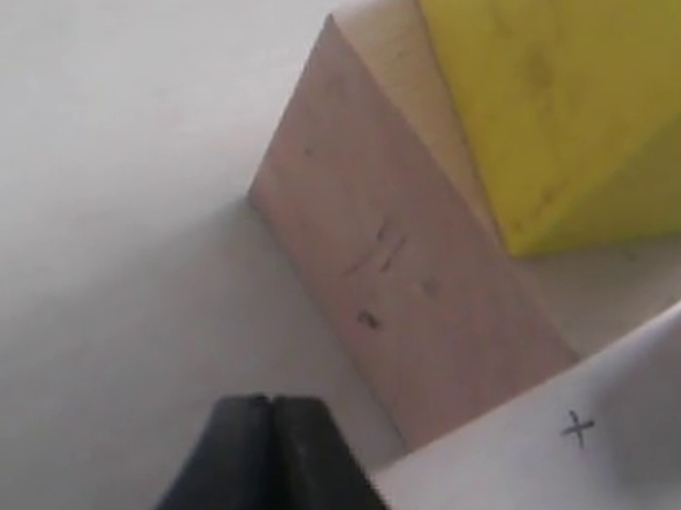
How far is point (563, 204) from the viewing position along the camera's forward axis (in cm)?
16.0

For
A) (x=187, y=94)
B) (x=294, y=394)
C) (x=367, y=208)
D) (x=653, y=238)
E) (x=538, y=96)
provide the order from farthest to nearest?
(x=187, y=94)
(x=294, y=394)
(x=367, y=208)
(x=653, y=238)
(x=538, y=96)

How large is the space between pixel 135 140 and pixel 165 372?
0.063 meters

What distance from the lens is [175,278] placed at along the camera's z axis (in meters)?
0.231

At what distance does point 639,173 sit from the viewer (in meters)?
0.147

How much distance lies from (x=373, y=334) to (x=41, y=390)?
7.7 cm

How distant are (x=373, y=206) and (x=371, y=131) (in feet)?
0.061

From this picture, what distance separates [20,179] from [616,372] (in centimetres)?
16.3

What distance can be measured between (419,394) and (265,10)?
4.87 inches

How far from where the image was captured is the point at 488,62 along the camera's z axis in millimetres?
163

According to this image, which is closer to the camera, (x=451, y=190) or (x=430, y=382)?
(x=451, y=190)

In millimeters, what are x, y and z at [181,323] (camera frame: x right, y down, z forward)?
(-39, 17, 227)

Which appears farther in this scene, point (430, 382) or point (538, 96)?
point (430, 382)

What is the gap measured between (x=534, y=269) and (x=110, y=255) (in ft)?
0.355

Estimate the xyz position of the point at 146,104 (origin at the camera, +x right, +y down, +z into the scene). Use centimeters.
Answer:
(-5.2, -4.0, 24.8)

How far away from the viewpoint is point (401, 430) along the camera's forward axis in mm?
231

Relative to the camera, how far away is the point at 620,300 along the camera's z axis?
6.72 inches

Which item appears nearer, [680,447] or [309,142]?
[309,142]

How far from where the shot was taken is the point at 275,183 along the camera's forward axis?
0.228 m

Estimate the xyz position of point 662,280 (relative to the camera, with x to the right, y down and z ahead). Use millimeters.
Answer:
(57, 4, 175)

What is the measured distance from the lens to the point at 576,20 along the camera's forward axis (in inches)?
5.67

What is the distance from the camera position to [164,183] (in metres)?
0.241

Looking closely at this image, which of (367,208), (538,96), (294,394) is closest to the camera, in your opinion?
(538,96)
